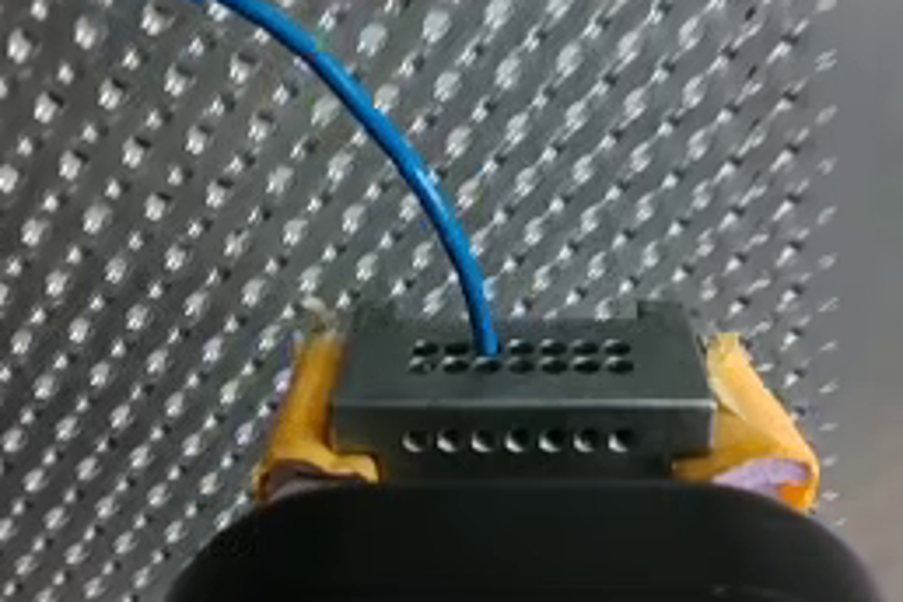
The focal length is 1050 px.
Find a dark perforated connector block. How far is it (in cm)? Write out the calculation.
Location: (586, 407)
Edge pixels: (337, 392), (708, 392)
Span in the image = 708 - 337 = 371 px
Physical span ~ 4.0 cm
Depth = focal length * physical span / span in the image = 1050 * 4.0 / 371 = 11.3 cm
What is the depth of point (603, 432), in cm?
11.3
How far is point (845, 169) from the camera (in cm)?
37.0
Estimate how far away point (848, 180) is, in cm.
37.3
